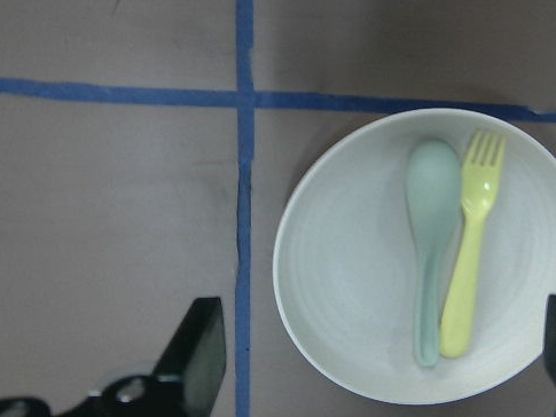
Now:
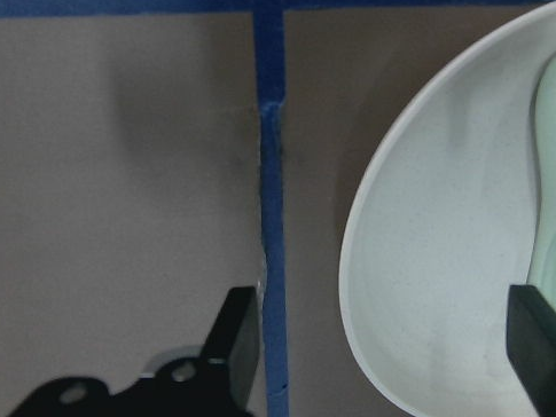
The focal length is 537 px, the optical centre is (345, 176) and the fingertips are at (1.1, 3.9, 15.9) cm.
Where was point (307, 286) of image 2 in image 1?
[264, 279]
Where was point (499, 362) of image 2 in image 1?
[397, 356]
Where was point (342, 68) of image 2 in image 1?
[287, 142]
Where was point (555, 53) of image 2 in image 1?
[420, 143]
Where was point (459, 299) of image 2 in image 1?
[366, 303]
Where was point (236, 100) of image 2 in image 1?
[226, 156]
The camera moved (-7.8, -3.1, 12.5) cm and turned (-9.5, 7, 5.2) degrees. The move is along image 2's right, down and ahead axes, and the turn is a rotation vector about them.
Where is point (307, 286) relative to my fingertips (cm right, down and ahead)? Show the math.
Match in image 1: (264, 279)
Lens distortion: small
With the camera's turn undone = (264, 279) rotated by (9.5, -7, -5.2) degrees = (203, 200)
Disparity in x = 203 - 307 = -104 px
Pixels from centre = 203 - 345 = -142 px
Depth = (focal length · move right - pixels from centre · move ahead) / disparity = (537 · (-7.8) - (-142) · 12.5) / (-104) = (-4188.6 - (-1775)) / (-104) = -2413.6 / (-104) = 23.2 cm
Right of the camera = (x - centre x) · depth / focal length = (307 - 345) · 23.2 / 537 = -1.6 cm
Down from the camera = (y - centre y) · depth / focal length = (286 - 176) · 23.2 / 537 = 4.8 cm
From the fingertips = (right, down, depth) - fingertips = (-1.6, 4.8, 23.2) - (1.1, 3.9, 15.9) = (-2.7, 0.9, 7.3) cm
Between the fingers? no
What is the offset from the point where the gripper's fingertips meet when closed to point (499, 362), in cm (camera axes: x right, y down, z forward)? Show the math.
Match in image 1: (397, 356)
Lens distortion: small
With the camera's turn undone = (397, 356) rotated by (9.5, -7, -5.2) degrees = (342, 258)
Disparity in x = 342 - 499 = -157 px
Pixels from centre = 342 - 345 = -3 px
Depth = (focal length · move right - pixels from centre · move ahead) / disparity = (537 · (-7.8) - (-3) · 12.5) / (-157) = (-4188.6 - (-37.5)) / (-157) = -4151.1 / (-157) = 26.4 cm
Right of the camera = (x - centre x) · depth / focal length = (499 - 345) · 26.4 / 537 = 7.6 cm
Down from the camera = (y - centre y) · depth / focal length = (362 - 176) · 26.4 / 537 = 9.1 cm
From the fingertips = (right, down, depth) - fingertips = (7.6, 9.1, 26.4) - (1.1, 3.9, 15.9) = (6.5, 5.2, 10.5) cm
Between the fingers? no
